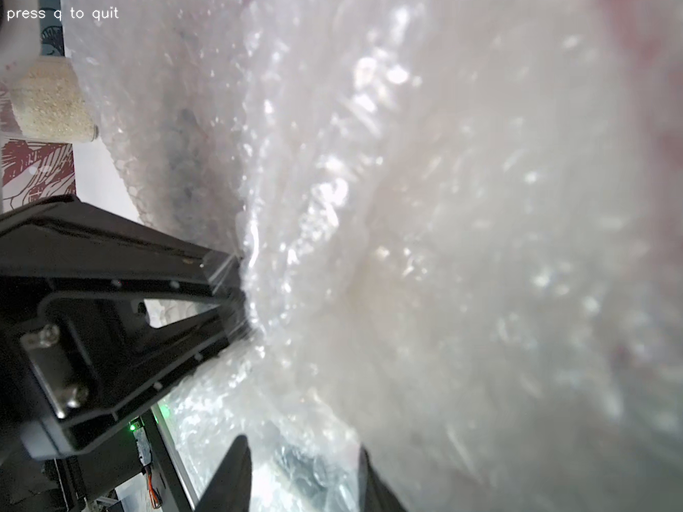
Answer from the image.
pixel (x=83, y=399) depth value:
9.5 cm
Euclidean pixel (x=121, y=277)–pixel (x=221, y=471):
5.4 cm
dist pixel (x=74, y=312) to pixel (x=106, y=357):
1.7 cm
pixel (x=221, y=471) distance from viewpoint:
7.6 cm
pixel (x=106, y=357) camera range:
10.2 cm
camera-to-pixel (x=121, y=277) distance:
8.9 cm
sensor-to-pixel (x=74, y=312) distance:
9.5 cm
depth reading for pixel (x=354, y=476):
10.6 cm
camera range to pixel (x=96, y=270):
8.6 cm
